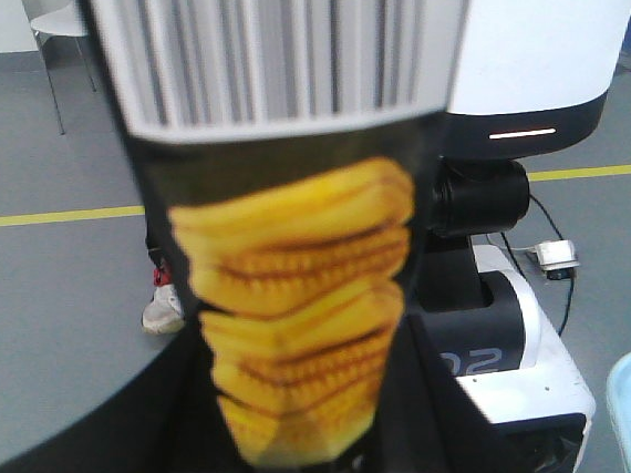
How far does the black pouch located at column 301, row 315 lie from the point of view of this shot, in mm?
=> Around 73 mm.
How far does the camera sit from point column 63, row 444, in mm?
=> The camera is 71 mm from point column 63, row 444.
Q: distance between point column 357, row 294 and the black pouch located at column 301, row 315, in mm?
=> Approximately 8 mm.
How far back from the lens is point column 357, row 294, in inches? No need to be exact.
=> The camera is 3 in from point column 357, row 294.
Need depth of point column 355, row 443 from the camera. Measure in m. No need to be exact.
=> Somewhere near 0.09 m.
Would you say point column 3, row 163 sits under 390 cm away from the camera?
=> Yes.
